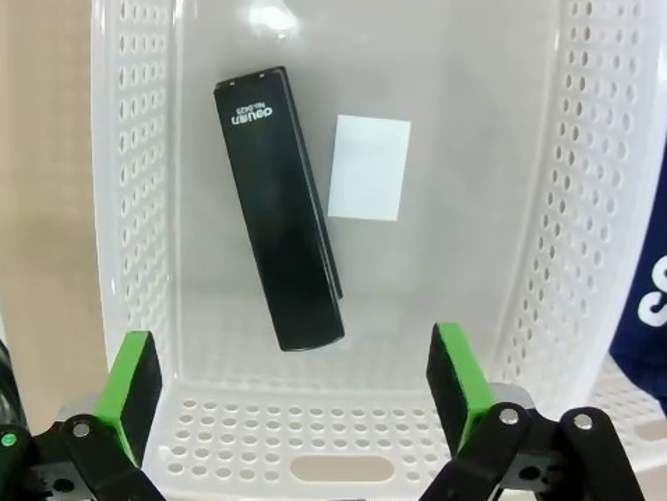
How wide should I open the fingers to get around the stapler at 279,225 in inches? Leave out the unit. 1.2
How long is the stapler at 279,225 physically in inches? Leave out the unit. 4.5
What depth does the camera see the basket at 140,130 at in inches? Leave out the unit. 7.8
